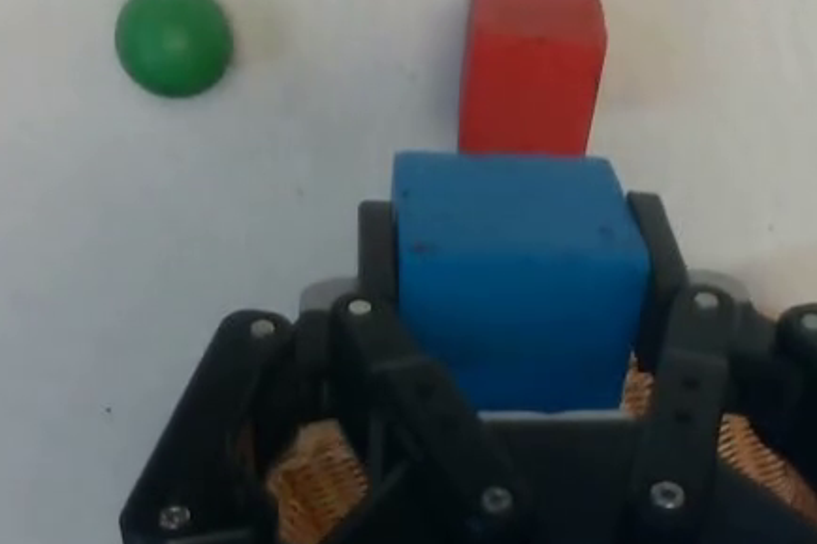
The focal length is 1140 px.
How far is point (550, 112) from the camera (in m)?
0.419
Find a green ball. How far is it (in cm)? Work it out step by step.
Position in the image: (174, 40)
Endpoints: (115, 40), (232, 40)
Size in the image = 232 - 115 = 117 px
Physical size ~ 4.3 cm
Distance from the camera = focal length * physical size / size in the image = 1140 * 4.3 / 117 = 41.9 cm
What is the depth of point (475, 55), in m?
0.407
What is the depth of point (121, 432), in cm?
60.2
